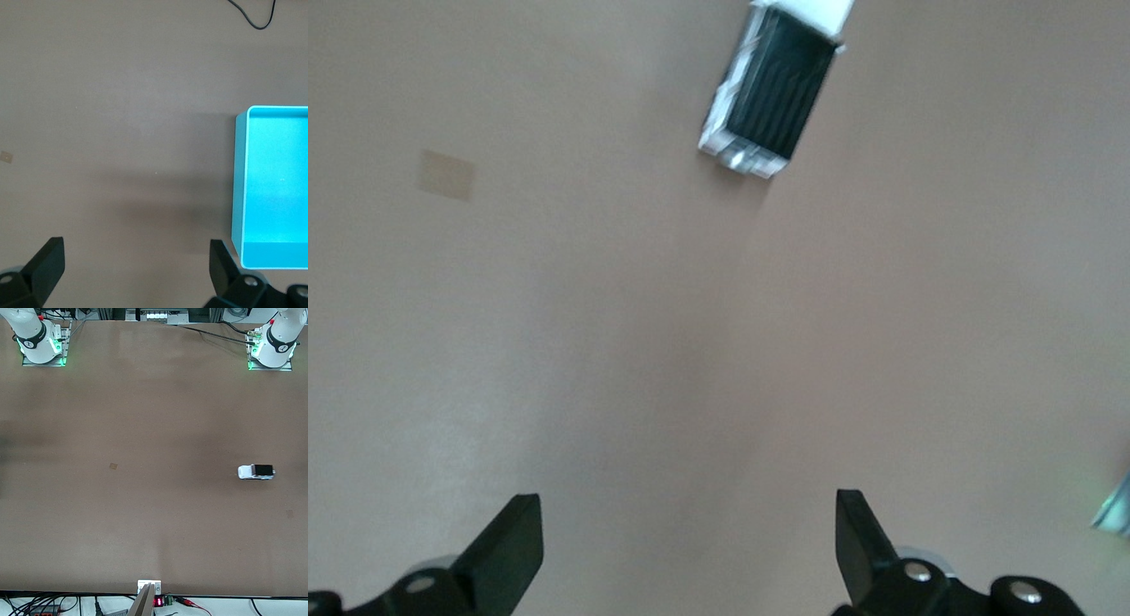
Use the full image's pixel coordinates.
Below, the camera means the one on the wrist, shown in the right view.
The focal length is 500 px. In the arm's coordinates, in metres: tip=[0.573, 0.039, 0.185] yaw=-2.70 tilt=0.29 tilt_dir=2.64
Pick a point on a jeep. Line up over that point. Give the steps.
Jeep: at (771, 86)
Spot straight below the gripper: (659, 321)
Gap right in the picture ≈ 0.066 m
Gap up in the picture ≈ 0.141 m
Picture right, in the arm's axes = (cos(yaw), sin(yaw)) = (cos(-2.70), sin(-2.70)) = (-0.904, -0.427)
Picture up, in the arm's axes = (-sin(yaw), cos(yaw)) = (0.427, -0.904)
Move = gap right * picture right + gap up * picture up = 0.066 * (-0.904, -0.427) + 0.141 * (0.427, -0.904) = (0.001, -0.156) m
Goal = tip + move = (0.573, 0.039) + (0.001, -0.156) = (0.574, -0.117) m
Length of the move = sqrt(0.001^2 + (-0.156)^2) = 0.156 m
Lined up before the move (within 0.02 m)? 0.156 >= 0.02, so no
